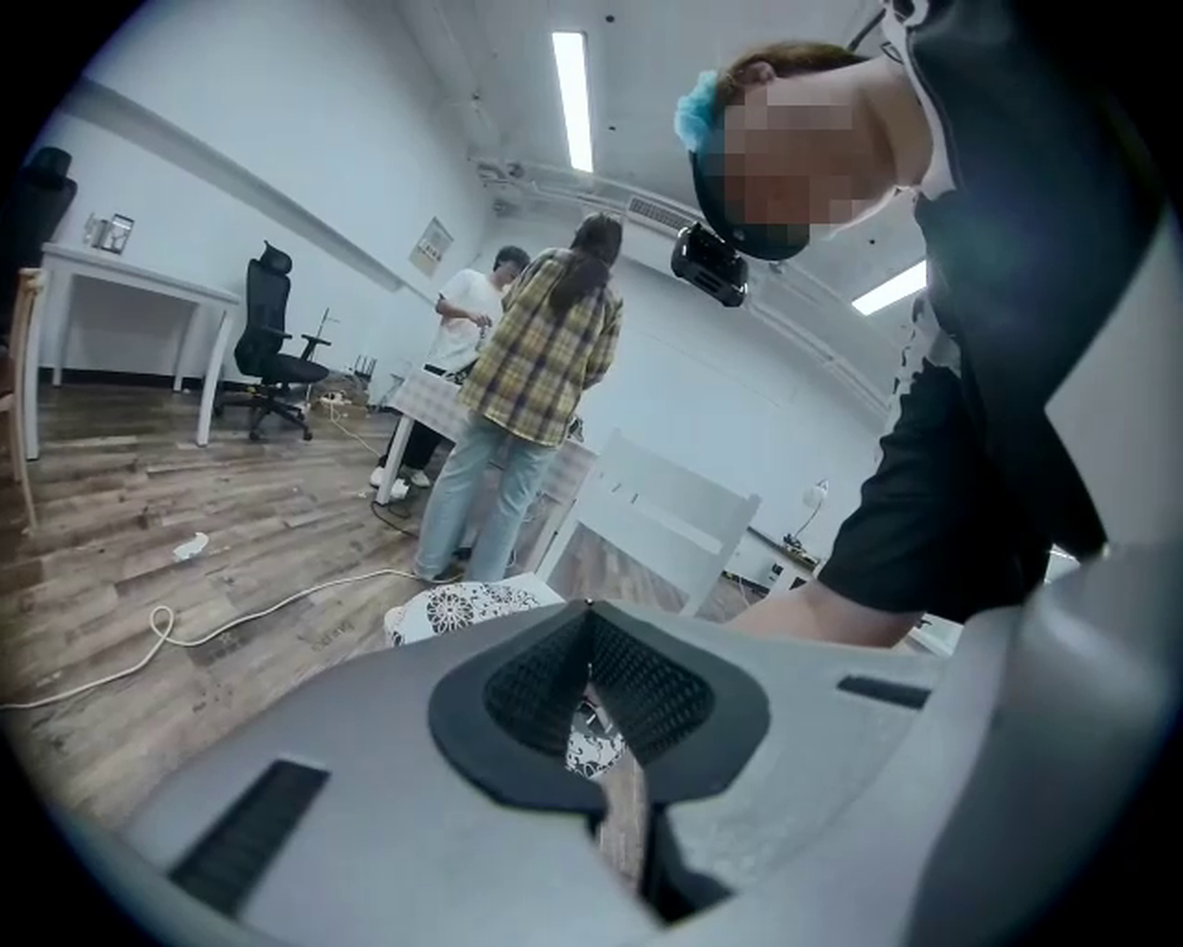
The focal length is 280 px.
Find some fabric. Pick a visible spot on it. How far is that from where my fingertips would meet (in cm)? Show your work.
Where the fingertips would meet: pixel (605, 592), depth ≈ 11.0 cm
Fabric: pixel (540, 359), depth ≈ 88.1 cm
Ahead = object depth - fingertip depth = 88.1 - 11.0 = 77.1 cm
Right of the fingertips ≈ -16.0 cm
Down from the fingertips ≈ -40.1 cm
Straight-line distance = sqrt(ahead^2 + right^2 + down^2) = sqrt(77.1^2 + (-16.0)^2 + (-40.1)^2) = 88.4 cm
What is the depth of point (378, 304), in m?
2.166
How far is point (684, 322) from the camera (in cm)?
284.7
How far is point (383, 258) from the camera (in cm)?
187.1
